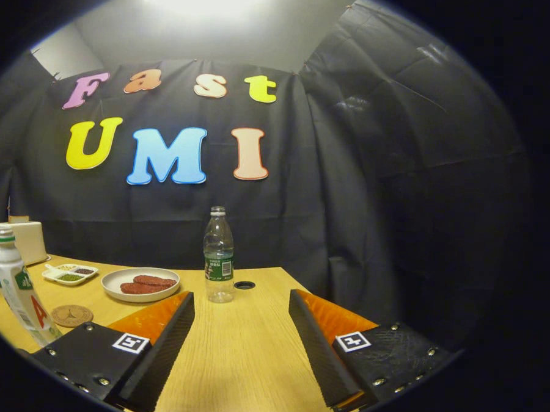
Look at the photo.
The estimated depth of the pale wooden desk at x=239, y=354 from the camera is 17.9 cm.
The green label at x=220, y=270 and the pale wooden desk at x=239, y=354 sit about 20.1 cm from each other.
In this image, the depth of the green label at x=220, y=270 is roughly 35.5 cm.
Relative to pixel x=154, y=261, pixel x=178, y=75 is further back by 10.8 cm.
